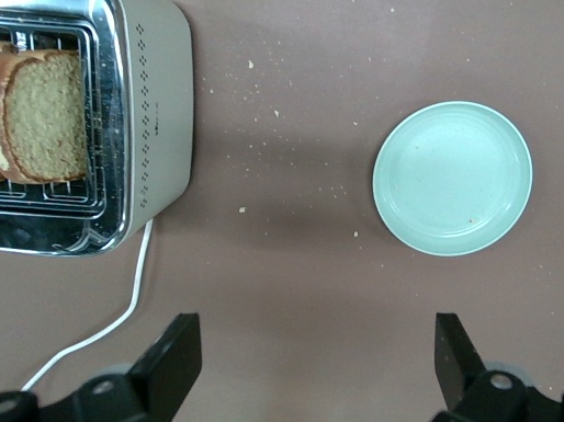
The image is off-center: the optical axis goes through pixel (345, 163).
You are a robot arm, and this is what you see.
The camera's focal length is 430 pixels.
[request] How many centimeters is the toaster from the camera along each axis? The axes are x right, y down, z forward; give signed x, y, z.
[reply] (-17.7, -10.7, 34.4)
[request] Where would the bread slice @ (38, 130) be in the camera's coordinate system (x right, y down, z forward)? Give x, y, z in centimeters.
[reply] (-23.8, -2.5, 32.6)
